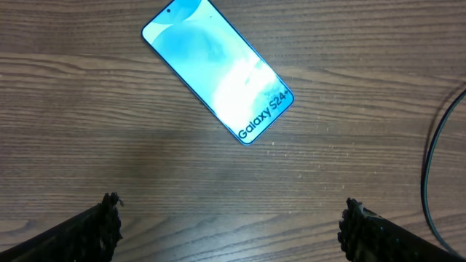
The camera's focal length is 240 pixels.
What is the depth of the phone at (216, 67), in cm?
24.7
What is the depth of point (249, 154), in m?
0.256
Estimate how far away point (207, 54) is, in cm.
23.7
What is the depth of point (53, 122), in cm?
23.1
